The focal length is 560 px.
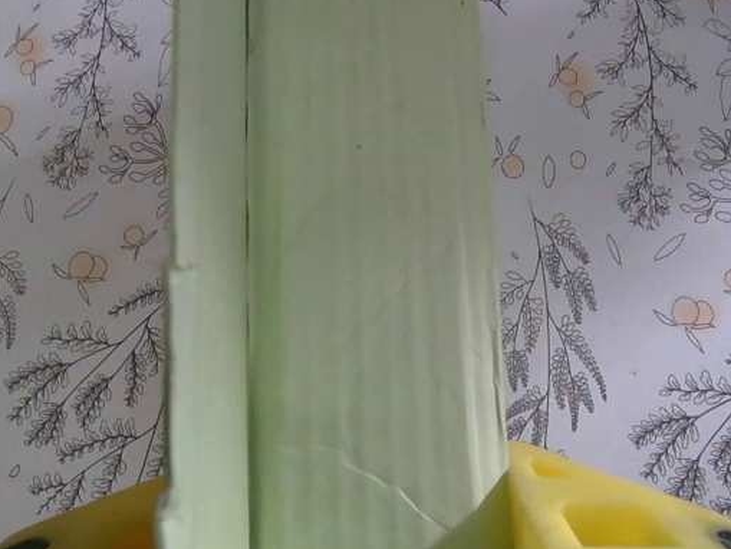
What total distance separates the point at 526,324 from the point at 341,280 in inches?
4.71

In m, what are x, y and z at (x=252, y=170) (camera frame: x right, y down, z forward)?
(-0.016, -0.015, 0.079)

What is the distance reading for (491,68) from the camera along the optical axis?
0.658 feet

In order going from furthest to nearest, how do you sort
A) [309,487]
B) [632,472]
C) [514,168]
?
[514,168], [632,472], [309,487]

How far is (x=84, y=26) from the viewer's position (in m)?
0.211

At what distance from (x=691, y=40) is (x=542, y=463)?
0.187 m

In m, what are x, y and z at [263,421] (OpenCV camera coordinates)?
(-0.013, 0.019, 0.073)

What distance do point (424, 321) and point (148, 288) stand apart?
13.9 centimetres

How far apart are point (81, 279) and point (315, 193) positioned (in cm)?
14.4

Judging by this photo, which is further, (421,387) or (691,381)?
(691,381)

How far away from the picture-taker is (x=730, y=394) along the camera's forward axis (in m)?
0.175

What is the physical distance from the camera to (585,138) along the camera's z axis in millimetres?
194

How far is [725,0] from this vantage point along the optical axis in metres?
0.202

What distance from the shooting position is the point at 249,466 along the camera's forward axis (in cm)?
7.3

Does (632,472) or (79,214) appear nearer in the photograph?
(632,472)

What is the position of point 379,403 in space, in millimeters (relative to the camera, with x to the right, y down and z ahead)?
(2, 17, 75)

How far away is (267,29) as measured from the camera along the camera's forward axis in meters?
0.083

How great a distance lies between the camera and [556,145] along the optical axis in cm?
19.4

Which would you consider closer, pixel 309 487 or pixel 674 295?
pixel 309 487

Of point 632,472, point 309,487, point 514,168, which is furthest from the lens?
point 514,168

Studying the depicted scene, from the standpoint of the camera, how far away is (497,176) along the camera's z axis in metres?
0.192

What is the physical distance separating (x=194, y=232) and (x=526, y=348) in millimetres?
141

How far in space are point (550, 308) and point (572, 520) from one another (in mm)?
119
